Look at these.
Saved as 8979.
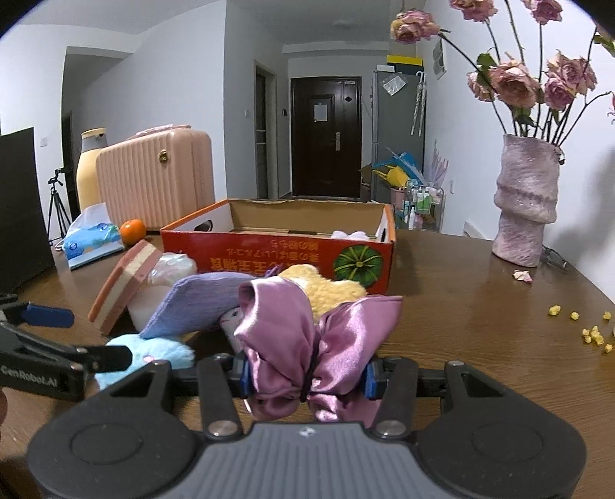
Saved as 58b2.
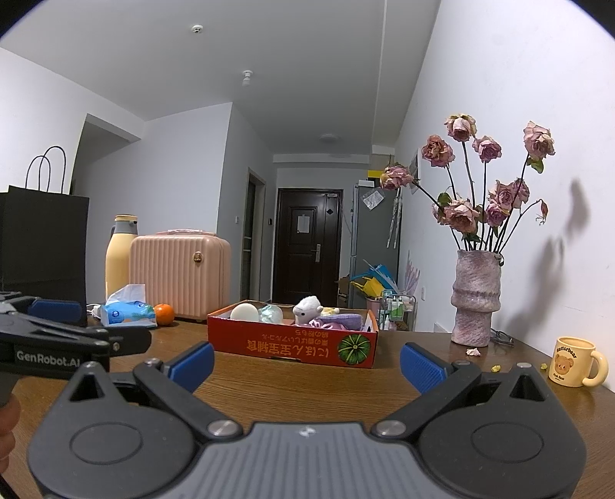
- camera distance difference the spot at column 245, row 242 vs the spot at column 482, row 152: 362.3 cm
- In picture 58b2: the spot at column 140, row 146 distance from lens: 306.9 cm
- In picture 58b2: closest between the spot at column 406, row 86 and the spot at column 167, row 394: the spot at column 167, row 394
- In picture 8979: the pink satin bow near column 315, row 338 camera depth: 12.0 cm
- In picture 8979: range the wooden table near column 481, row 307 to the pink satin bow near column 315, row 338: 29.5 cm
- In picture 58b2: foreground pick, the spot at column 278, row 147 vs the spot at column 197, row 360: the spot at column 197, row 360
